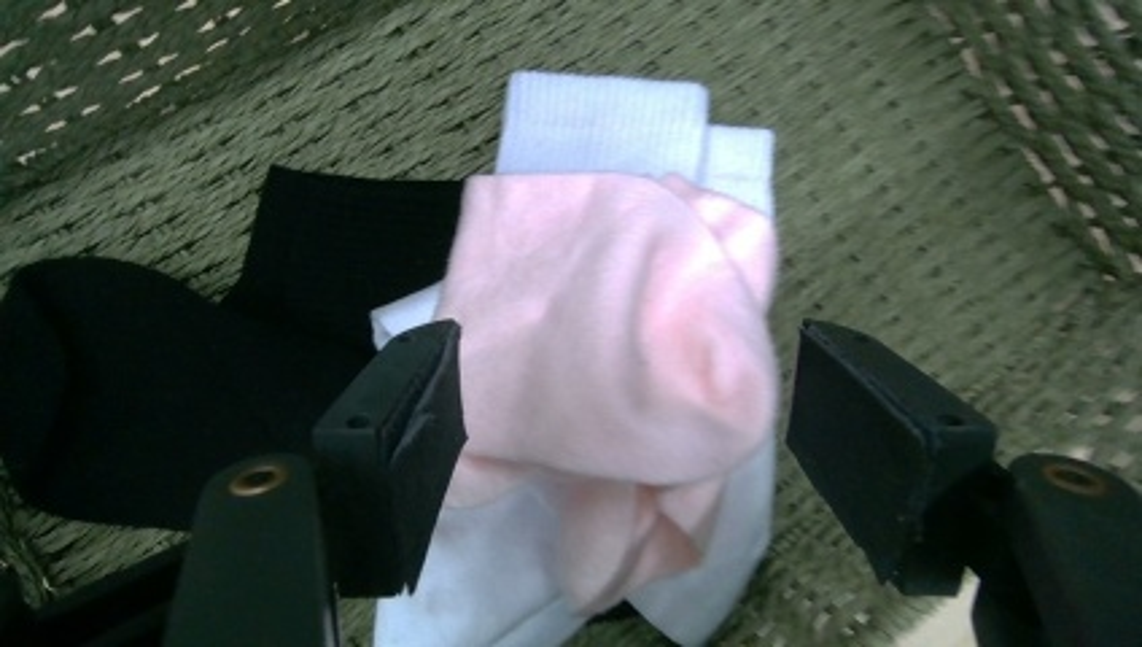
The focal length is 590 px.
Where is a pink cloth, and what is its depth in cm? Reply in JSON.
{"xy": [612, 268], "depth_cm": 13.9}
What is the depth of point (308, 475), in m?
0.066
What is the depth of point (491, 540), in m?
0.175
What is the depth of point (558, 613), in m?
0.177
